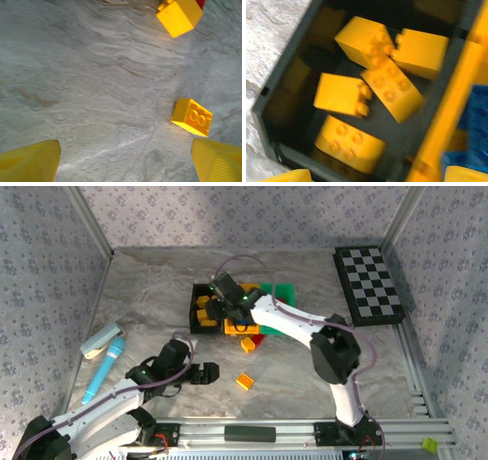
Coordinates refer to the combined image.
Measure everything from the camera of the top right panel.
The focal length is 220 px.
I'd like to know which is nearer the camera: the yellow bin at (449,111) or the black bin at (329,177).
The yellow bin.
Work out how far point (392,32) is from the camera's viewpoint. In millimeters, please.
236 mm.
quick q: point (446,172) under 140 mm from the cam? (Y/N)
Y.
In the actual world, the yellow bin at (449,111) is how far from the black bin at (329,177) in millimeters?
105 mm.
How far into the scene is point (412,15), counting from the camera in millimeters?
198 mm.
